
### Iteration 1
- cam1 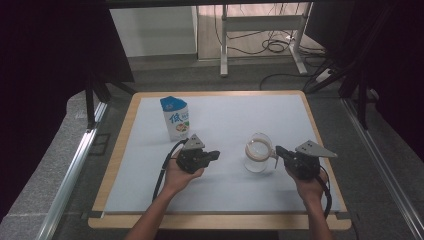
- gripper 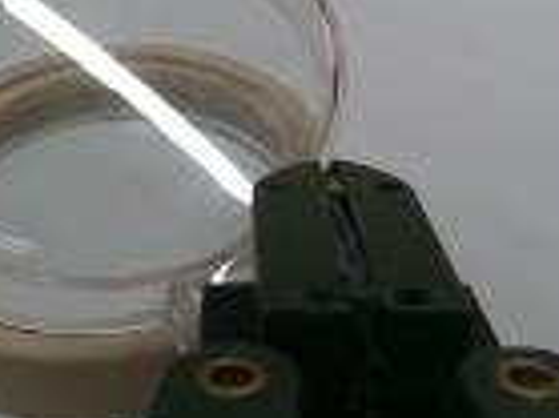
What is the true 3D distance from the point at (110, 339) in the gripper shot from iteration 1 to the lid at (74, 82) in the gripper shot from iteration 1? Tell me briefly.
Roughly 0.076 metres in a straight line.

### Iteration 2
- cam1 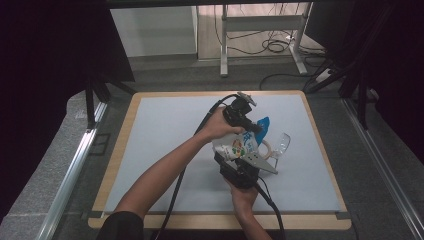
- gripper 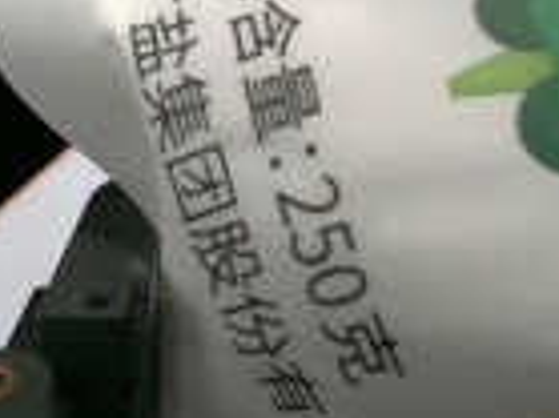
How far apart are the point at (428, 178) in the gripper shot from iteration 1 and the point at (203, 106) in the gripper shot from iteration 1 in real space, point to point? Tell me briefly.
Close to 0.136 metres.
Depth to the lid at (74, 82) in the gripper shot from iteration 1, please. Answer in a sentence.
The lid at (74, 82) in the gripper shot from iteration 1 sits about 0.167 metres away.
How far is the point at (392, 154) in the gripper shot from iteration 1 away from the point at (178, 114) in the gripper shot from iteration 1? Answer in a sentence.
I get 0.141 metres.
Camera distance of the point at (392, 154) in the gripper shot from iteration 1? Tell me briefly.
Somewhere near 0.298 metres.
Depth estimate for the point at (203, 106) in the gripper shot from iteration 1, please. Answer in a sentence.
That's 0.170 metres.
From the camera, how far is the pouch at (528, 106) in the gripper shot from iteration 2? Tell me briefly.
About 0.066 metres.
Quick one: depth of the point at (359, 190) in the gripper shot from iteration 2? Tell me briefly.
Estimated at 0.069 metres.
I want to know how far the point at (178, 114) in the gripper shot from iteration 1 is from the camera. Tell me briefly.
Estimated at 0.169 metres.
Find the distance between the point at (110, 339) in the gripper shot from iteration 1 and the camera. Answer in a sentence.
It's about 0.106 metres away.
